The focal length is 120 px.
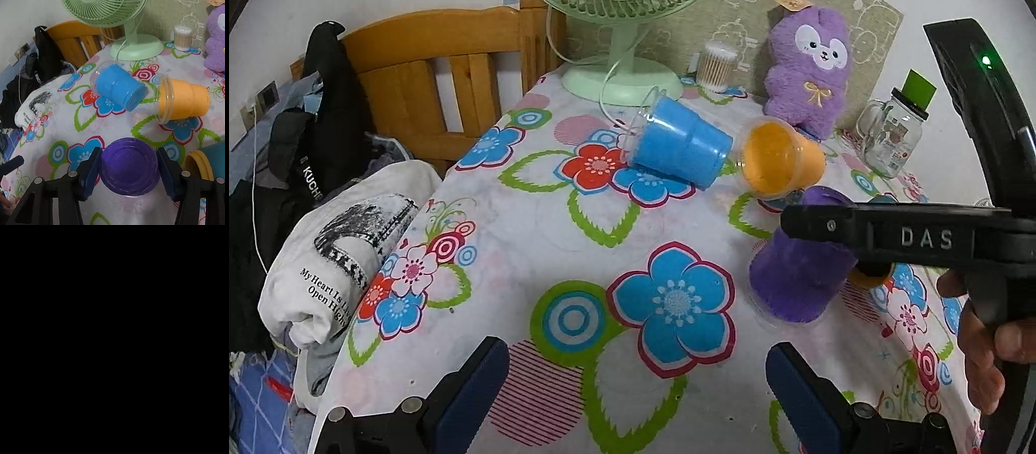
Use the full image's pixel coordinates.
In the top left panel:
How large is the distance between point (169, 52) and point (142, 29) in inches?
6.19

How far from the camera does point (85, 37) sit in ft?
1.721

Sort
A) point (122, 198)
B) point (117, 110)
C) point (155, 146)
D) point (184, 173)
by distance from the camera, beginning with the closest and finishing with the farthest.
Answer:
point (184, 173) → point (122, 198) → point (155, 146) → point (117, 110)

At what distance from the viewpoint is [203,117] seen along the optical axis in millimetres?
172

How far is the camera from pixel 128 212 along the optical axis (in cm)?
12.9

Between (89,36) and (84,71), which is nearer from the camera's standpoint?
(84,71)

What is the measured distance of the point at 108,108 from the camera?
0.790 feet

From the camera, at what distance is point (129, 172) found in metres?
0.095

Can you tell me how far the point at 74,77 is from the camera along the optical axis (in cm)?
34.2

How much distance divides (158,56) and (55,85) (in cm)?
49.7

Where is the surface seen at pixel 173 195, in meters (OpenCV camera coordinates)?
(0.038, 0.053, 0.057)

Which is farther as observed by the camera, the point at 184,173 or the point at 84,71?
the point at 84,71

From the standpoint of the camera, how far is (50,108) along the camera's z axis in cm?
29.9

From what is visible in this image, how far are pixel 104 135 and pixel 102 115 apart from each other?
0.041 m

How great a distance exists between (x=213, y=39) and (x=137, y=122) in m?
0.280

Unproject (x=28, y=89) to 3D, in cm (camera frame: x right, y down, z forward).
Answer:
(-59.9, -16.9, 69.5)

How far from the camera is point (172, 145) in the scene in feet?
0.547
